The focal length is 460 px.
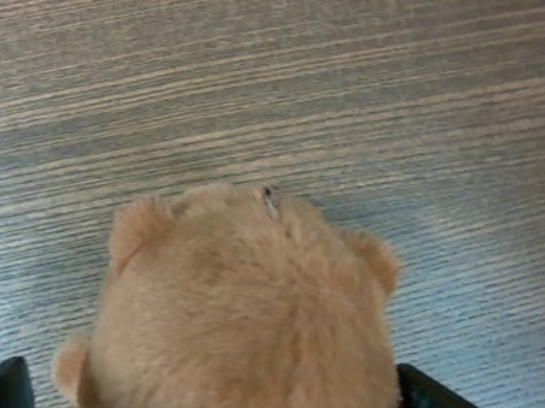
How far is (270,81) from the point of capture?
0.17m

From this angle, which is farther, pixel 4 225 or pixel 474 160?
pixel 474 160

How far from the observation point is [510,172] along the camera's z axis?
0.18 metres

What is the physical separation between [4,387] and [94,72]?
0.12m

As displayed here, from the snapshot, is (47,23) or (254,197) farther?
(47,23)

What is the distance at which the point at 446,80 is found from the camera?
0.604 feet

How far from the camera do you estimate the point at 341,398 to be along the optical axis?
7.7 centimetres

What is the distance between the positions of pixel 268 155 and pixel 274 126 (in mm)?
11

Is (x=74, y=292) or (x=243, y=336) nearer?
(x=243, y=336)

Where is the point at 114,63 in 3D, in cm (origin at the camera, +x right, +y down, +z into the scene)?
(-5.8, -5.2, 16.4)

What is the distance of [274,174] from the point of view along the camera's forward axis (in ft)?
0.54

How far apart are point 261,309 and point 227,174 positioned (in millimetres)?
89

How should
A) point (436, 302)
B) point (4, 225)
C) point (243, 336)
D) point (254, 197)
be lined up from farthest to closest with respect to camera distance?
point (436, 302)
point (4, 225)
point (254, 197)
point (243, 336)

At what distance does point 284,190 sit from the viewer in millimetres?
165

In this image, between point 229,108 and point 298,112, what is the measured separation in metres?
0.03

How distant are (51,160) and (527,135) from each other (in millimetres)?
175

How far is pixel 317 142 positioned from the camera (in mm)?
171

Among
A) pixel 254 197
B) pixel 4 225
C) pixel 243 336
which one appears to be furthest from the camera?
pixel 4 225

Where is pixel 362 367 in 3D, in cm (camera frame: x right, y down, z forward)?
(1.5, 2.9, 8.2)

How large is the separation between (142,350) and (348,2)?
15.7cm

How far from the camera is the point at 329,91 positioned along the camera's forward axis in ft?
0.58

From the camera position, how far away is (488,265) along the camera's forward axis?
173 millimetres

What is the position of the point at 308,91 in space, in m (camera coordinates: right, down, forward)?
(0.013, -0.042, 0.174)
